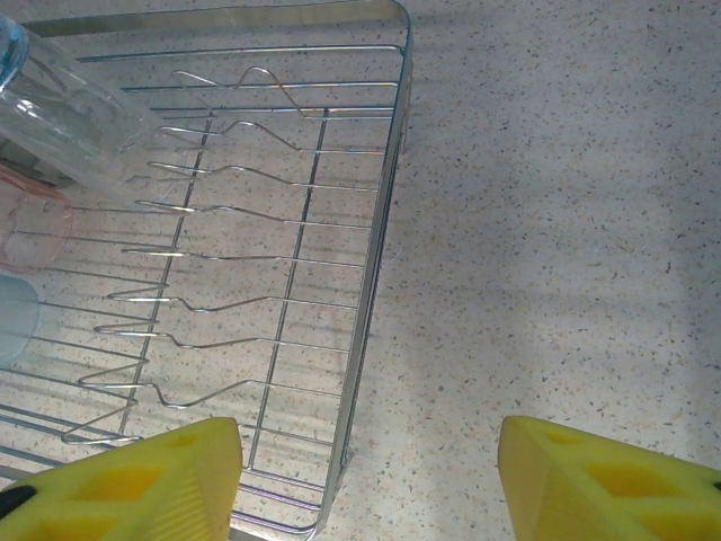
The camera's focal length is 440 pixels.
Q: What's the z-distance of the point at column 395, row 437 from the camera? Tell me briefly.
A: About 30.1 cm from the camera.
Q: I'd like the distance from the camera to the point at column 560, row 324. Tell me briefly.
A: Its depth is about 29.4 cm.
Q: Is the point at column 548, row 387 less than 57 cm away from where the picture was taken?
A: yep
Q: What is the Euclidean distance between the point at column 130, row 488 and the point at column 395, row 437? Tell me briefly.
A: Roughly 24.9 cm.
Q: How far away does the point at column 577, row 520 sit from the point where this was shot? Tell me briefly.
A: Close to 6.1 cm.
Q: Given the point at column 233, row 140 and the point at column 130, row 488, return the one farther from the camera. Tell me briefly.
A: Probably the point at column 233, row 140.
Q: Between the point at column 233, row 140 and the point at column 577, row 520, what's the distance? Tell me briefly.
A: roughly 40.7 cm
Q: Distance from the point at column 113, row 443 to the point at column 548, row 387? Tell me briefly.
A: Estimated: 33.4 cm.
